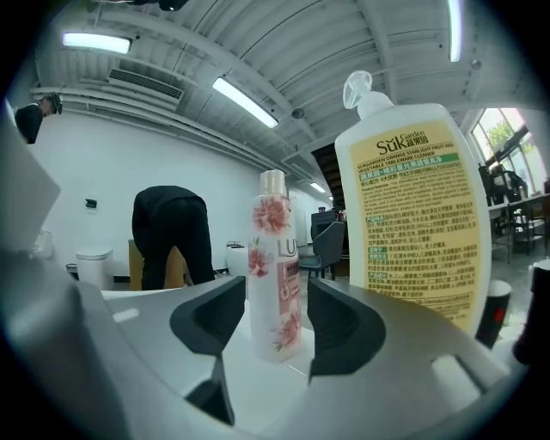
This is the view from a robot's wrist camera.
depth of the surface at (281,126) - 238.4 cm
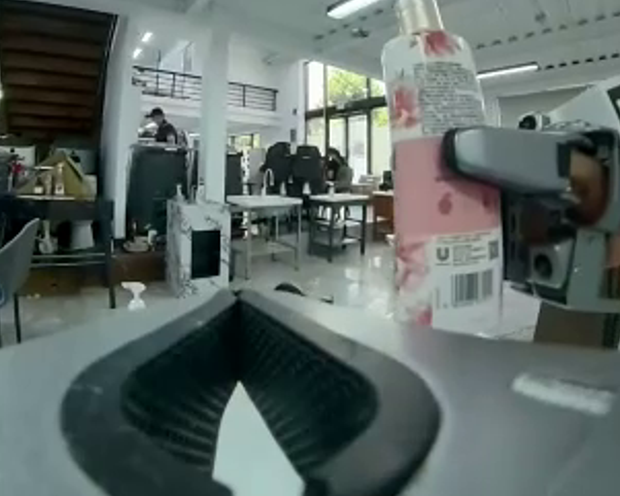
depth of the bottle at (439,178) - 17.4 cm
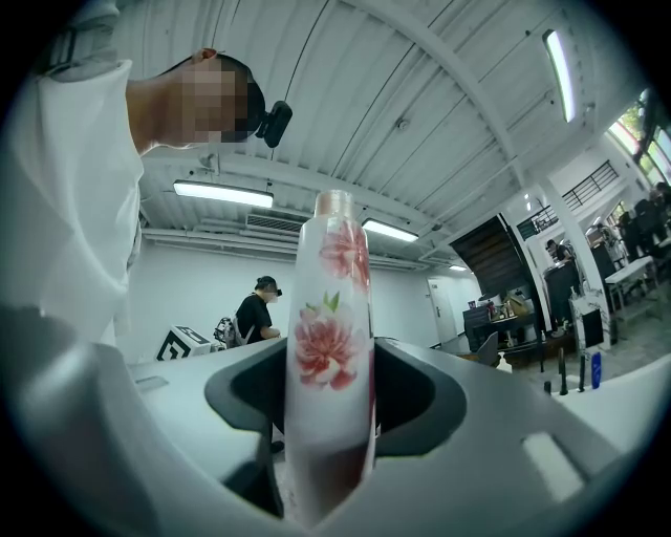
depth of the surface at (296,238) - 252.0 cm
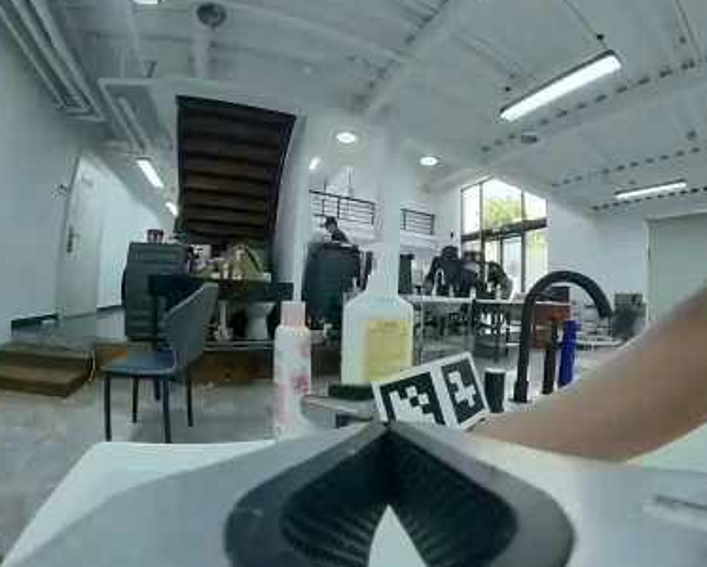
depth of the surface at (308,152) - 294.7 cm
